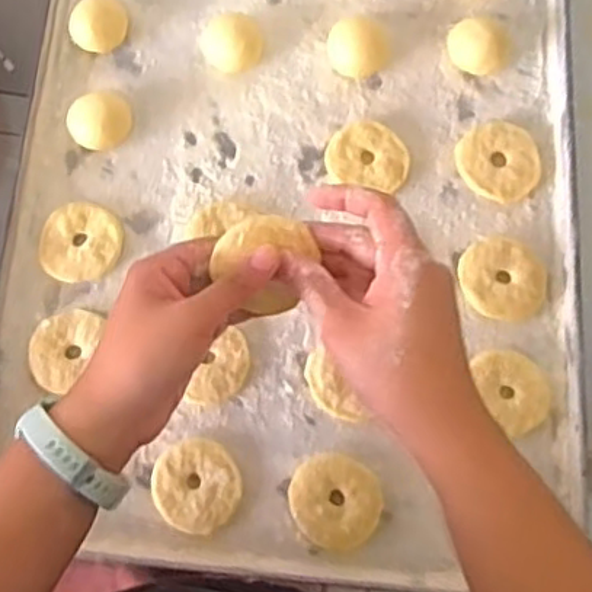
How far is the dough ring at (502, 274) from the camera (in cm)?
58.4
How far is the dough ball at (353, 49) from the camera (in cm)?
65.4
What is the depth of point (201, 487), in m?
0.547
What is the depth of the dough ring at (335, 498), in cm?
54.3
